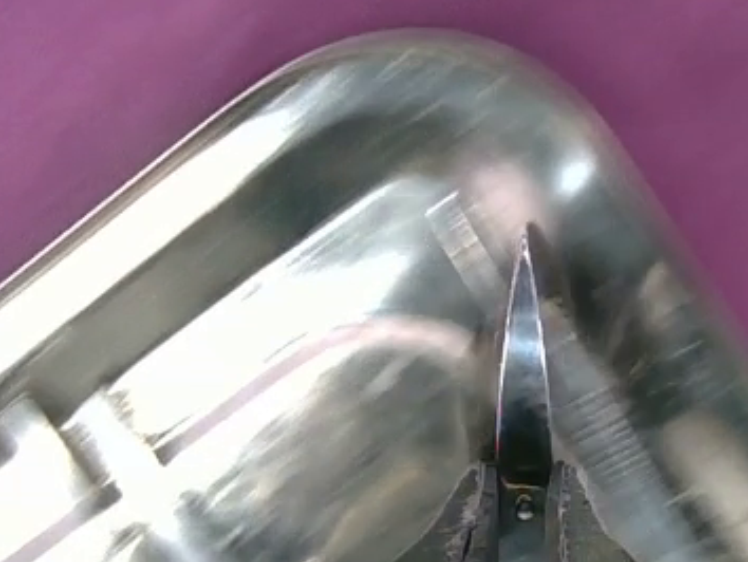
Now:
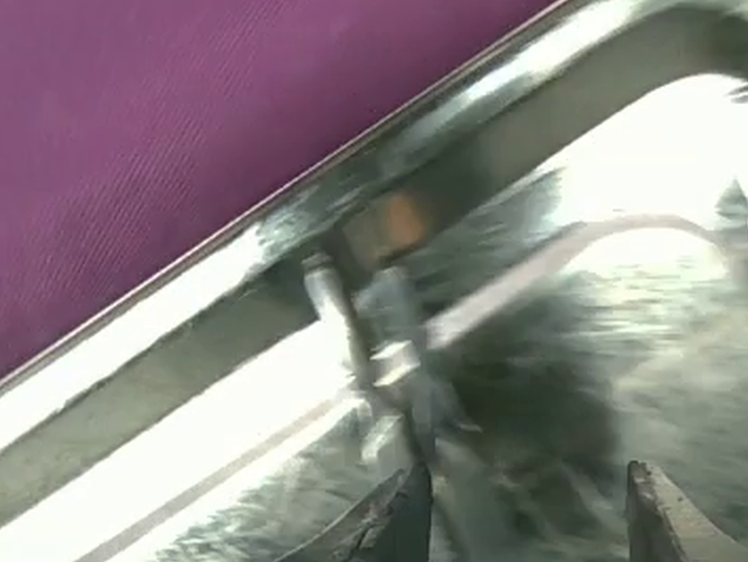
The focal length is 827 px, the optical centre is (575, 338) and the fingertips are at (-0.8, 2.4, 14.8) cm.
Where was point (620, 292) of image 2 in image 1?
[362, 400]
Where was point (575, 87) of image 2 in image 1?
[253, 207]
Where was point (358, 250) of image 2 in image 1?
[57, 379]
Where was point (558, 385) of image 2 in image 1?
[307, 496]
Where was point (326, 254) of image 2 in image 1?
[23, 386]
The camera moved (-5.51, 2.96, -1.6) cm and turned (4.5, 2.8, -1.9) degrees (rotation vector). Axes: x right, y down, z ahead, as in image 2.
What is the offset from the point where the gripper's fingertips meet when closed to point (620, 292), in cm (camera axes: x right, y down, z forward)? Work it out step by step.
Match in image 1: (362, 400)
Lens distortion: small
With the camera's turn undone = (362, 400) rotated by (-4.5, -2.8, 1.9) degrees = (313, 459)
Shift in x = 313 − 620 = -307 px
Pixels from centre = 313 − 575 = -262 px
Depth = (focal length × move right − pixels from centre × move ahead) / shift = (827 × (-5.51) − (-262) × (-1.6)) / (-307) = (-4556.77 − 419.2) / (-307) = -4975.97 / (-307) = 16.2 cm
Right of the camera = (x − centre x) × depth / focal length = (620 − 575) × 16.2 / 827 = 0.9 cm
Down from the camera = (y − centre y) × depth / focal length = (292 − 338) × 16.2 / 827 = -0.9 cm
From the fingertips = (right, down, depth) − fingertips = (0.9, -0.9, 16.2) − (-0.8, 2.4, 14.8) = (1.7, -3.3, 1.4) cm
Would closing now pinch that exact spot? no
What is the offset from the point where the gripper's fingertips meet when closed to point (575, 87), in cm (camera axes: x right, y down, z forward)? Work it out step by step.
Match in image 1: (253, 207)
Lens distortion: small
With the camera's turn undone = (253, 207) rotated by (-4.5, -2.8, 1.9) degrees = (213, 260)
Shift in x = 213 − 575 = -362 px
Pixels from centre = 213 − 575 = -362 px
Depth = (focal length × move right − pixels from centre × move ahead) / shift = (827 × (-5.51) − (-362) × (-1.6)) / (-362) = (-4556.77 − 579.2) / (-362) = -5135.97 / (-362) = 14.2 cm
Right of the camera = (x − centre x) × depth / focal length = (575 − 575) × 14.2 / 827 = 0.0 cm
Down from the camera = (y − centre y) × depth / focal length = (87 − 338) × 14.2 / 827 = -4.3 cm
From the fingertips = (right, down, depth) − fingertips = (0.0, -4.3, 14.2) − (-0.8, 2.4, 14.8) = (0.8, -6.7, -0.6) cm
Would closing now pinch that exact spot? no
